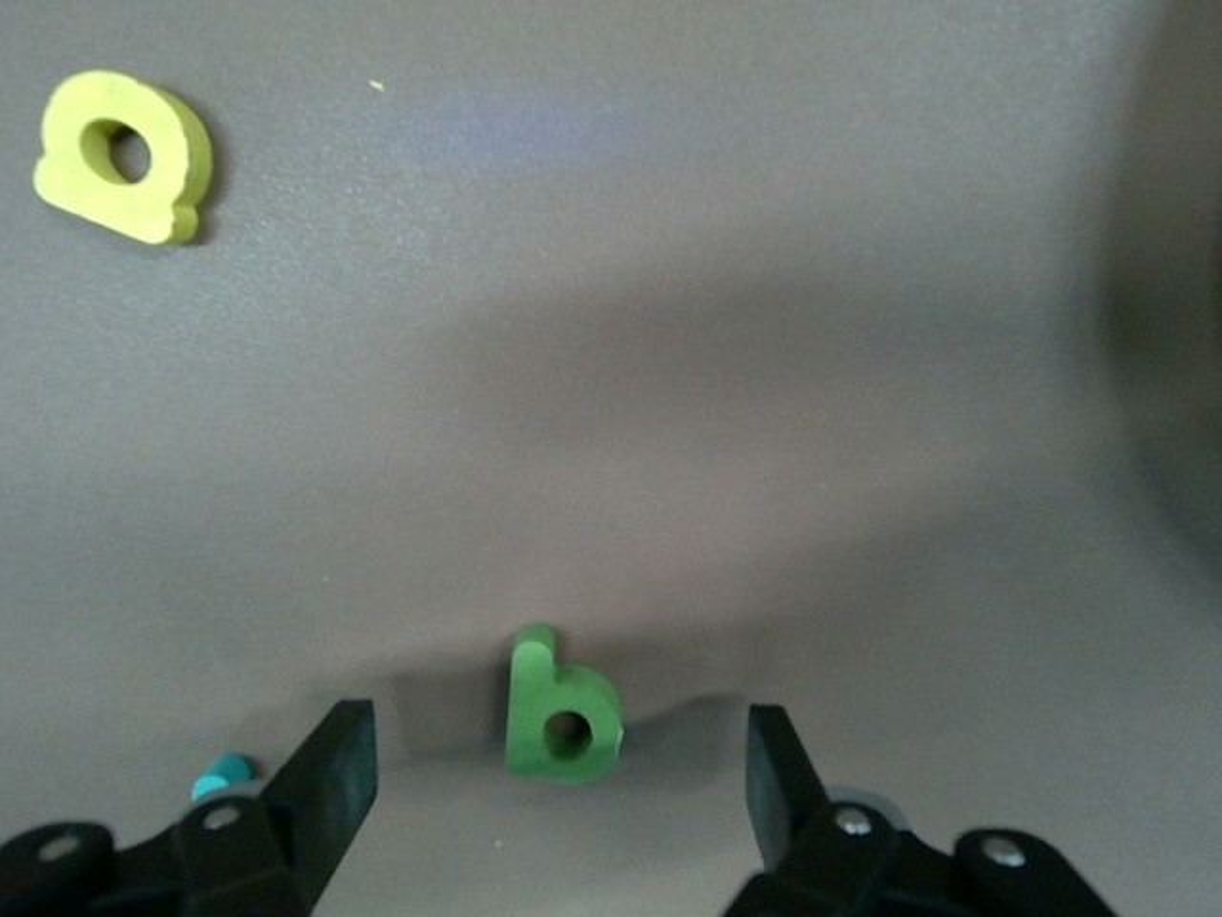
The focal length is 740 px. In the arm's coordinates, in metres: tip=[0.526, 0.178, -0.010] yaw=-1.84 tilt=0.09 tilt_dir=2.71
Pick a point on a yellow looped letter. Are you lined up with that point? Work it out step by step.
Yellow looped letter: pixel (79, 180)
Where the gripper would land: (567, 730)
Error right in the picture ≈ -0.080 m
Error up in the picture ≈ 0.116 m
Picture right, in the arm's axes = (cos(yaw), sin(yaw)) = (cos(-1.84), sin(-1.84)) = (-0.266, -0.964)
Picture up, in the arm's axes = (-sin(yaw), cos(yaw)) = (0.964, -0.266)
Move = error right × picture right + error up × picture up = -0.080 × (-0.266, -0.964) + 0.116 × (0.964, -0.266) = (0.133, 0.046) m
Goal = tip + move = (0.526, 0.178) + (0.133, 0.046) = (0.659, 0.224) m
Length of the move = √(0.133² + 0.046²) = 0.141 m
Lined up (within 0.02 m)? 0.141 ≥ 0.02, so no
